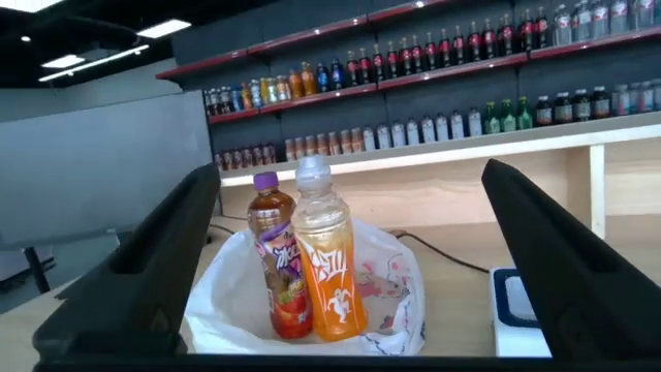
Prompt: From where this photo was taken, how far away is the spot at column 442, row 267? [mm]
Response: 543mm

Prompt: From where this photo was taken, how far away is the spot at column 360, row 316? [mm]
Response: 397mm

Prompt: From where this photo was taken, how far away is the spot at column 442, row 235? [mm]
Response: 657mm

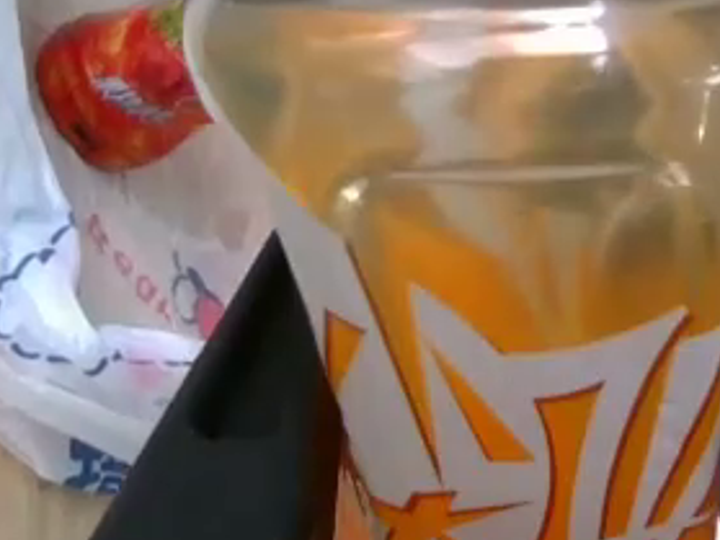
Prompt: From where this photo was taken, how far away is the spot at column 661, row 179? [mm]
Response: 70mm

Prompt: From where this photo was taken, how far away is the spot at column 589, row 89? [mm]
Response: 67mm

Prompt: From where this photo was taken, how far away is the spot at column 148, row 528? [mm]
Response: 76mm

